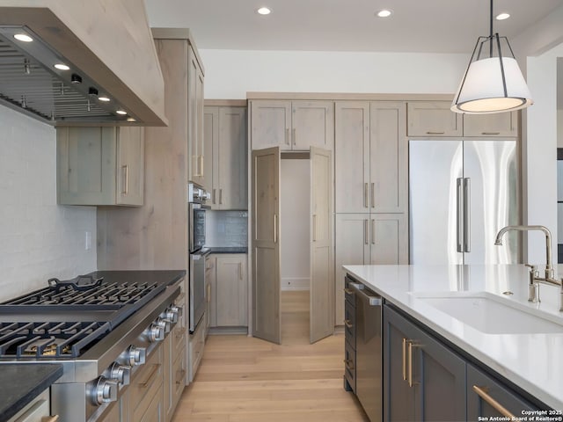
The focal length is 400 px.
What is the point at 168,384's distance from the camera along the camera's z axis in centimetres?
221

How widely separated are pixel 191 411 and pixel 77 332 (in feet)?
5.05

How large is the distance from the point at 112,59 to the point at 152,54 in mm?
728

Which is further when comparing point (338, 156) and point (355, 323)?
point (338, 156)

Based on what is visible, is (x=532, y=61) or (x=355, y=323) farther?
(x=532, y=61)

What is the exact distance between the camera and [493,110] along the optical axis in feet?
7.45

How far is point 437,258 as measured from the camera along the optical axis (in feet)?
13.9

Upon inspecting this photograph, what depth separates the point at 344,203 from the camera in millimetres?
4277

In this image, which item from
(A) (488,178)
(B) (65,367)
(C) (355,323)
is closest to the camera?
(B) (65,367)

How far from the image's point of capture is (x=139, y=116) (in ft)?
6.59

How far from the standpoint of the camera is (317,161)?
401 cm

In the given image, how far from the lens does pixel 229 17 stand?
399cm

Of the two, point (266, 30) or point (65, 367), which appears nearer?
point (65, 367)

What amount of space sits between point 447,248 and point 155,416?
11.0 feet

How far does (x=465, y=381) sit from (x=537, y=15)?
4.26 metres

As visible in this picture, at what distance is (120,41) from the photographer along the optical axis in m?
1.49

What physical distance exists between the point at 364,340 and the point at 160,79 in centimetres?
184

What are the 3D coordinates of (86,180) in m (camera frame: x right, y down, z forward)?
(-1.10, -0.17, 2.28)

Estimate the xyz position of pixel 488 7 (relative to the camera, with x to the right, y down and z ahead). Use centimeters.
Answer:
(197, -193, 382)

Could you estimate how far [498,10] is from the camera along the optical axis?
3.92 m

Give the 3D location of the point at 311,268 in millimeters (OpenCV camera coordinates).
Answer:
(302, 573, 4008)

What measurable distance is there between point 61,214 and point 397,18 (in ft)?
11.7

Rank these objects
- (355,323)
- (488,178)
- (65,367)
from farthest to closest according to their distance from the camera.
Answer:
(488,178) > (355,323) > (65,367)
